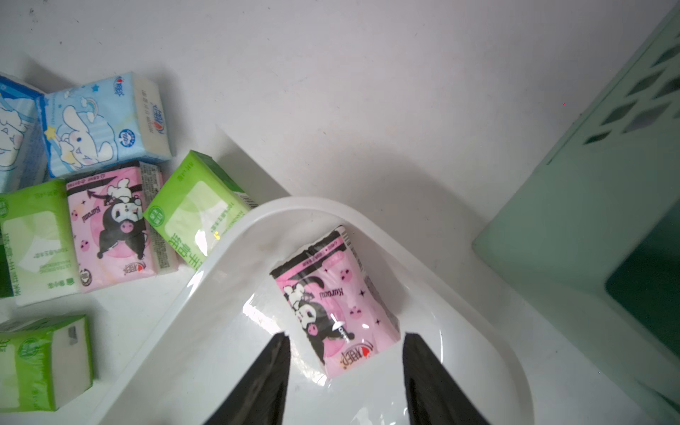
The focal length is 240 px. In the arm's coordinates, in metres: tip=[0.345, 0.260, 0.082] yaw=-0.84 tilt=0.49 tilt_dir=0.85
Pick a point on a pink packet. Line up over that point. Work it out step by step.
Pink packet: pixel (350, 326)
Where the gripper would land: (345, 309)
Error right in the picture: about 0.003 m
Error up in the picture: about -0.010 m
Picture right, in the arm's axes = (cos(yaw), sin(yaw)) = (cos(-0.84), sin(-0.84)) = (0.667, -0.745)
Picture up, in the arm's axes = (-sin(yaw), cos(yaw)) = (0.745, 0.667)
Move = error right * picture right + error up * picture up = 0.003 * (0.667, -0.745) + (-0.010) * (0.745, 0.667) = (-0.005, -0.009) m
New position = tip + move = (0.345, 0.260) + (-0.005, -0.009) = (0.340, 0.251) m
Length of the move = sqrt((-0.005)^2 + (-0.009)^2) = 0.010 m
Lined up before the move (within 0.02 m)? 0.010 < 0.02, so yes
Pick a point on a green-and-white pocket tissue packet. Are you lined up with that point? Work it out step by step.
Green-and-white pocket tissue packet: pixel (199, 204)
Where the gripper would land: (345, 309)
Error right in the picture: about -0.092 m
Error up in the picture: about 0.055 m
Picture right, in the arm's axes = (cos(yaw), sin(yaw)) = (cos(-0.84), sin(-0.84)) = (0.667, -0.745)
Picture up, in the arm's axes = (-sin(yaw), cos(yaw)) = (0.745, 0.667)
Move = error right * picture right + error up * picture up = -0.092 * (0.667, -0.745) + 0.055 * (0.745, 0.667) = (-0.020, 0.105) m
New position = tip + move = (0.345, 0.260) + (-0.020, 0.105) = (0.325, 0.365) m
Length of the move = sqrt((-0.020)^2 + 0.105^2) = 0.107 m
Lined up (within 0.02 m)? 0.107 >= 0.02, so no
